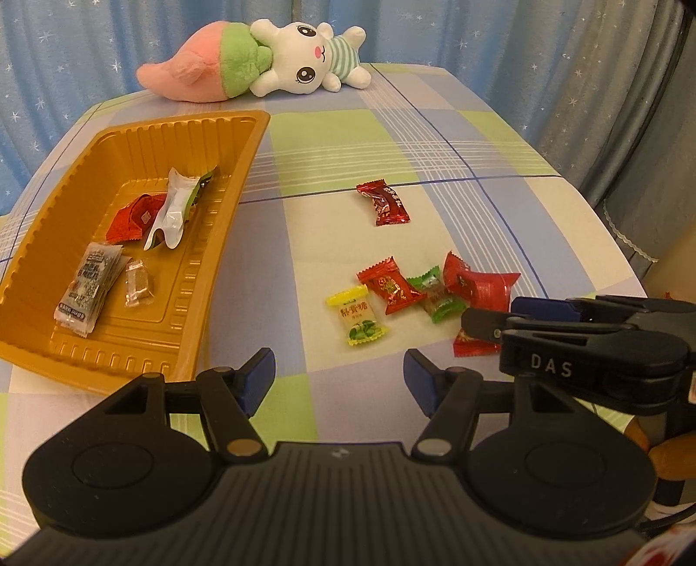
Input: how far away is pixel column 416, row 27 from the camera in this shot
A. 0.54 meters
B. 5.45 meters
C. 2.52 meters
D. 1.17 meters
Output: A
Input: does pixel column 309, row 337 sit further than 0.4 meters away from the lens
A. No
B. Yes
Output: A
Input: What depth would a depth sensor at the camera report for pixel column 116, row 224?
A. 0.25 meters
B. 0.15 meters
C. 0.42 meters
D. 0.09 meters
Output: A
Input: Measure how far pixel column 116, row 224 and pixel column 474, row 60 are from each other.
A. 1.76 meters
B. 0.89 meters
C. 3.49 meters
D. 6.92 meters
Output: B
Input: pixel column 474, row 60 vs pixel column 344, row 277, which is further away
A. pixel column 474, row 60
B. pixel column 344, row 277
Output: A
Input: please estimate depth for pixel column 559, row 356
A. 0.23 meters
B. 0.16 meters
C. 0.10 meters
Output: C
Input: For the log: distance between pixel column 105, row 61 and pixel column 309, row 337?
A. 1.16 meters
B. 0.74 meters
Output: B
